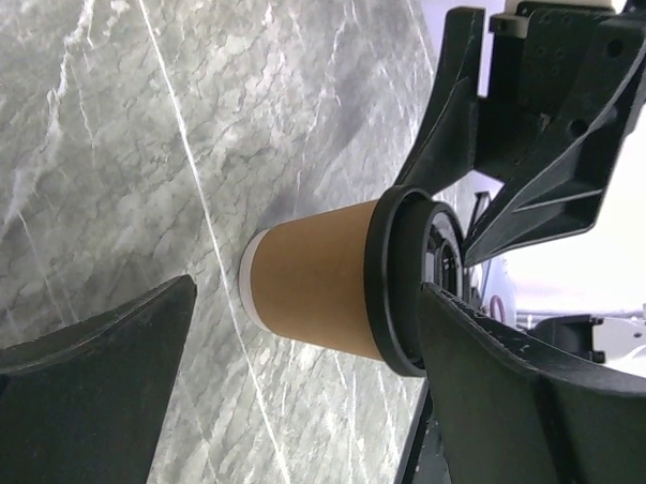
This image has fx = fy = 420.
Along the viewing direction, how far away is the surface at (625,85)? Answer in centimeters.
The scene depth at the surface at (625,85) is 17.3 cm.
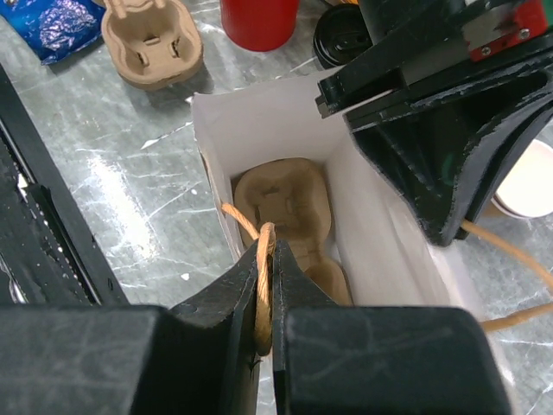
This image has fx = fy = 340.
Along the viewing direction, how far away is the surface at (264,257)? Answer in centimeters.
The scene depth at the surface at (264,257) is 11.7 cm.
